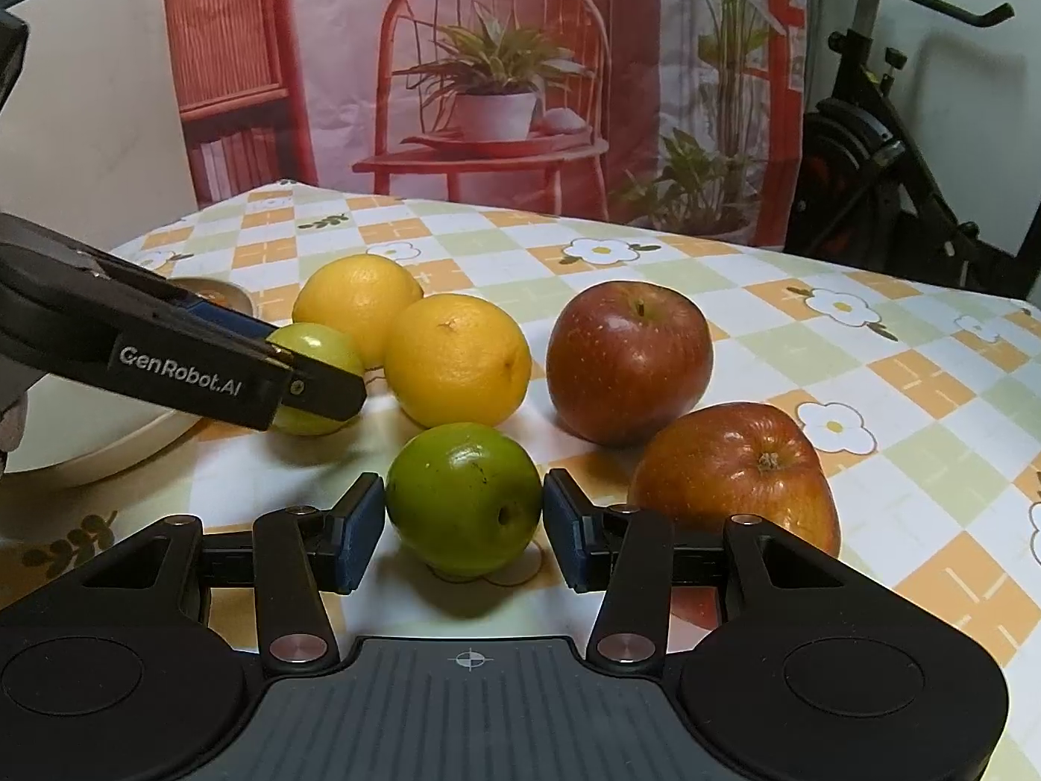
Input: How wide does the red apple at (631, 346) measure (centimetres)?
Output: approx. 6.3 cm
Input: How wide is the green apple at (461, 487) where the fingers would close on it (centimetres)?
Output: approx. 4.1 cm
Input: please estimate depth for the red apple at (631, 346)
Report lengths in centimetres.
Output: approx. 18.9 cm
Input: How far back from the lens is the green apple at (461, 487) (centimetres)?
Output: approx. 13.2 cm
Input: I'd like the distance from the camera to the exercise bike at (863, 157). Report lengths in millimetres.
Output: approx. 917 mm
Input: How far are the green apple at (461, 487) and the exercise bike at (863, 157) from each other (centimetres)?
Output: approx. 125.2 cm
